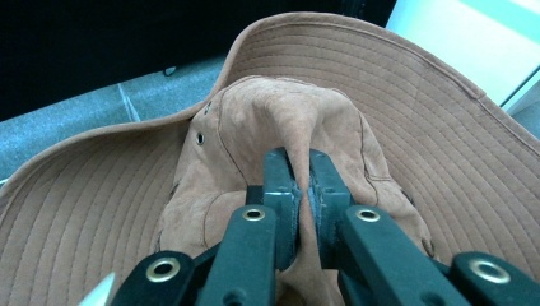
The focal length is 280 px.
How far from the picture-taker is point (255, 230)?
0.222 feet

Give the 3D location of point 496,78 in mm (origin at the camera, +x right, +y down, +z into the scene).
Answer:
(927, -304, 1124)

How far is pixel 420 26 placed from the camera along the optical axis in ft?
3.886

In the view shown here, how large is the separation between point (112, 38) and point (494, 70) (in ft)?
5.070

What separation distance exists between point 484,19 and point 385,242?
1.360m

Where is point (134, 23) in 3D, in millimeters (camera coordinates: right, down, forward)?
(-540, -516, 1099)

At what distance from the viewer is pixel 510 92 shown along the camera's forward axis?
1.124 meters

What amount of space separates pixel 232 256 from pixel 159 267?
0.016 m

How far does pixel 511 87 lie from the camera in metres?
1.112

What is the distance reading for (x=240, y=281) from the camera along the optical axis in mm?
53

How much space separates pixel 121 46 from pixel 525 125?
183.3cm

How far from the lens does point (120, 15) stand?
1.054m

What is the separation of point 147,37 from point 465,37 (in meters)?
1.311

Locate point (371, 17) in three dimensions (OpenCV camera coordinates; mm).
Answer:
(460, -613, 1245)

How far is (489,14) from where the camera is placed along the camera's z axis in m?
1.024

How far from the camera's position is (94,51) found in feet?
3.635

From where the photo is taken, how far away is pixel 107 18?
41.01 inches
